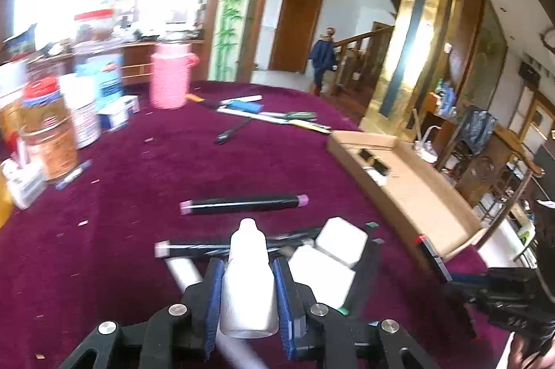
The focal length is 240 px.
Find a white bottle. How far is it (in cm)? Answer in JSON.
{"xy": [249, 315], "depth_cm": 9.2}
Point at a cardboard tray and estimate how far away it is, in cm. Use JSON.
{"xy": [416, 201], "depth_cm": 34.7}
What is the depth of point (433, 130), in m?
1.854
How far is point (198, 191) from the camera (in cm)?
28.6
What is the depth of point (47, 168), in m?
0.228
